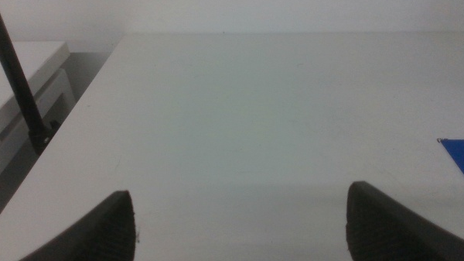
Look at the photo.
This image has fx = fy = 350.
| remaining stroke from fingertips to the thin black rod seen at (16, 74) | 28.8 centimetres |
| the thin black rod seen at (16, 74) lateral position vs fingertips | 24.5 centimetres left |
